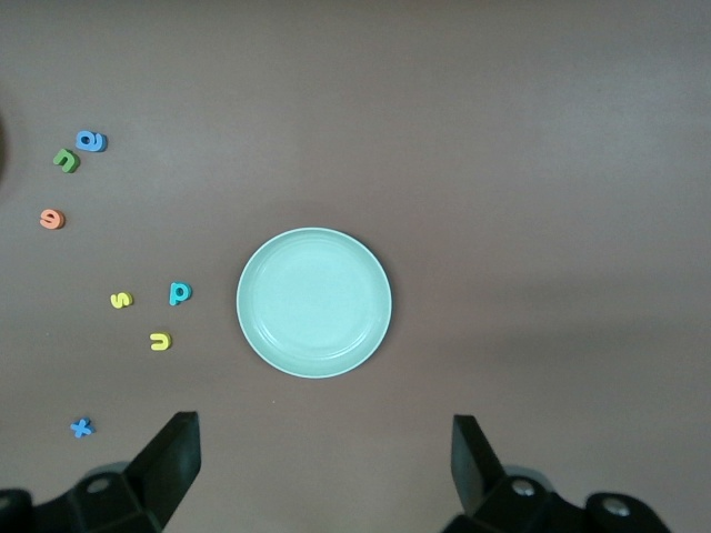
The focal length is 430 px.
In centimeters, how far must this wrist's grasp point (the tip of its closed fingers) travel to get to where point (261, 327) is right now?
42.5

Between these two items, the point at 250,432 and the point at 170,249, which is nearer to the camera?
the point at 170,249

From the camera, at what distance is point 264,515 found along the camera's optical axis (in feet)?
2.065

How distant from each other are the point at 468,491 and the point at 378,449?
1.706 ft

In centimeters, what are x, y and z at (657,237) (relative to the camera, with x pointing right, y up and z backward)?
(38.7, 4.0, -55.2)

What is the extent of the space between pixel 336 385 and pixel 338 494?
169mm

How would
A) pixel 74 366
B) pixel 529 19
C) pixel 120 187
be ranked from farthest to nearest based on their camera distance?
pixel 74 366
pixel 120 187
pixel 529 19

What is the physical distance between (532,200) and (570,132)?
0.094 m

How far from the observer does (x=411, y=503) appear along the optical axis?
62.0cm

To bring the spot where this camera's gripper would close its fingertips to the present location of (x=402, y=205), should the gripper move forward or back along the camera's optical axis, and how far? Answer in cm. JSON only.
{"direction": "forward", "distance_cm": 39.0}

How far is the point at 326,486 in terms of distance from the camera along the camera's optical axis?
2.033ft

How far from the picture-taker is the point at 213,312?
58.3cm

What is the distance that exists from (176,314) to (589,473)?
24.44 inches

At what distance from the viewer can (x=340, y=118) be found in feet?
1.766

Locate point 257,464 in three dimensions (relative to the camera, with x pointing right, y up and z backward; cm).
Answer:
(-14.6, -28.4, -61.7)

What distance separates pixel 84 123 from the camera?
0.547 metres

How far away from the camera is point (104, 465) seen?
0.623 meters

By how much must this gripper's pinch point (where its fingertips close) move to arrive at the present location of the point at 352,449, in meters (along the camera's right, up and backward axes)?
(0.003, -0.198, -0.445)

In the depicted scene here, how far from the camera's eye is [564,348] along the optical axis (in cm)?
57.8

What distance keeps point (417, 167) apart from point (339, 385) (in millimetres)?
312

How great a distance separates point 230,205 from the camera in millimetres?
559

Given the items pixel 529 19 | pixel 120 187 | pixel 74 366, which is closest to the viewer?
pixel 529 19

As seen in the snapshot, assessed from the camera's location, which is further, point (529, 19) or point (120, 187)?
point (120, 187)

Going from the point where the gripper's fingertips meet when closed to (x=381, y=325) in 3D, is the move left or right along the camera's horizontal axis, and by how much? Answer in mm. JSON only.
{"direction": "right", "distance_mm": 41}

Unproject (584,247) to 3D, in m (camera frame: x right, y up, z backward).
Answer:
(0.295, 0.028, -0.556)

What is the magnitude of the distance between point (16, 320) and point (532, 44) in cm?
77.3

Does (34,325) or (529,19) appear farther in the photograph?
(34,325)
